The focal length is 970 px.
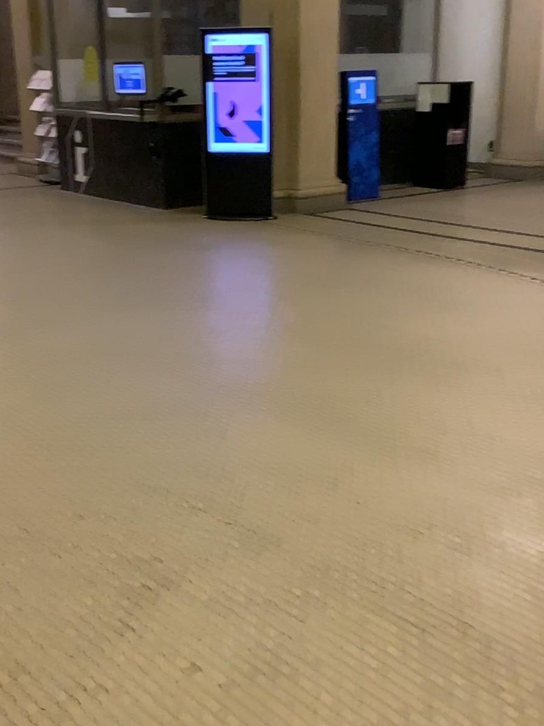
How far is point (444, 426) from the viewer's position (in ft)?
13.7

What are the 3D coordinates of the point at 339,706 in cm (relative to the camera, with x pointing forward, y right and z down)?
(236, 17, 84)

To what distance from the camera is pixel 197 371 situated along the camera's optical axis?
16.0 feet

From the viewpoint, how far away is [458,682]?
245cm

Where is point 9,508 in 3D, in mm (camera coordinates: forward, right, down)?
(3420, -932, 519)

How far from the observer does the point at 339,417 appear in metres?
4.27

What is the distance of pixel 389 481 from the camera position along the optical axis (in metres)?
3.64

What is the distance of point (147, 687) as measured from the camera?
2.42 meters

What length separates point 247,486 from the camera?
360 centimetres

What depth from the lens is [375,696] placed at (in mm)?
2392

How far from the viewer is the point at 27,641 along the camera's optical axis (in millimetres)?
2612

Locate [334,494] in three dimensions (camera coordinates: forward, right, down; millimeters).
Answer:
(3523, 228, 481)
